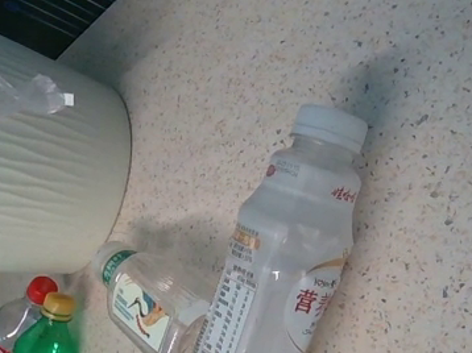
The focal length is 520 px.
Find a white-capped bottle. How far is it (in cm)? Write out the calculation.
Location: (293, 236)
Endpoints: (226, 262), (330, 300)
Apparent size = √((330 - 226)² + (300 - 262)²) = 111 px
Physical size ≈ 6.0 cm
Depth = focal length × physical size / apparent size = 520 × 6.0 / 111 = 28.1 cm
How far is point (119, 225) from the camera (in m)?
0.514
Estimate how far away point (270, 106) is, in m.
0.377
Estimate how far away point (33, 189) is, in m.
0.448
